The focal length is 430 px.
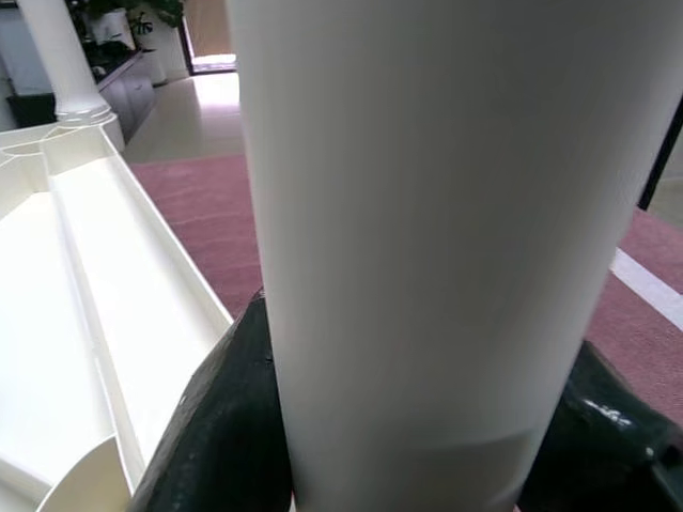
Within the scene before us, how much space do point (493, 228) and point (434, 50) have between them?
21 millimetres

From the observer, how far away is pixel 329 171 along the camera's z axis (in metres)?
0.051

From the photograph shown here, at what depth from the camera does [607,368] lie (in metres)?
0.063

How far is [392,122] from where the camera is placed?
1.82 inches

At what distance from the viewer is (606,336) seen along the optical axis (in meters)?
0.287

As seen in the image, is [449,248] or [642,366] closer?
[449,248]

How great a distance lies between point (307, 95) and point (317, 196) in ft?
0.038

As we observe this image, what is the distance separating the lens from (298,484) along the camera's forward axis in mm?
63

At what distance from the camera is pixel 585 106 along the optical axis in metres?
0.044

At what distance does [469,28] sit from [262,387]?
4.9 centimetres

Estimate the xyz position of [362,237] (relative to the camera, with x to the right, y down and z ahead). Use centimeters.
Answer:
(0.3, -0.2, 5.3)

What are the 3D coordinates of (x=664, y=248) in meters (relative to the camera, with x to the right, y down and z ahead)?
(0.283, -0.007, 0.376)

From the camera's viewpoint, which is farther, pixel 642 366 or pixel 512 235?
pixel 642 366

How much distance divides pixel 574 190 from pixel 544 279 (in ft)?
0.038

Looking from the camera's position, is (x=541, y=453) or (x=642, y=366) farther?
(x=642, y=366)

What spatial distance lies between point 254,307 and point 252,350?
0.011 meters

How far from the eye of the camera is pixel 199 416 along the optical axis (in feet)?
0.182

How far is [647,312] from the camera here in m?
0.304

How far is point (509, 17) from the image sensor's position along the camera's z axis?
0.039 meters

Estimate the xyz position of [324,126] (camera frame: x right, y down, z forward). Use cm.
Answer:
(-0.2, -1.5, 4.9)

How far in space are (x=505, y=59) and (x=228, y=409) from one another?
5.2cm
